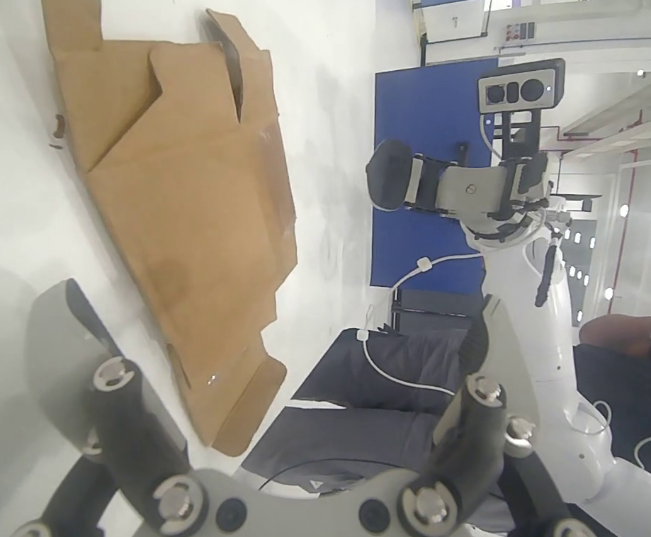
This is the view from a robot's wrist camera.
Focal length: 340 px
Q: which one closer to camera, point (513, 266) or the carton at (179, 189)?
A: The carton at (179, 189)
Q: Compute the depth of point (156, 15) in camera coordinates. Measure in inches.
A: 5.7 inches
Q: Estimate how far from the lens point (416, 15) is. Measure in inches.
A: 179.3 inches
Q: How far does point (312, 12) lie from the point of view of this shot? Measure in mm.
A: 307 millimeters
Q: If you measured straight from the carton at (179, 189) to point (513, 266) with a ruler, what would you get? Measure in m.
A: 0.346 meters
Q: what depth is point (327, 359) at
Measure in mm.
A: 957 millimeters
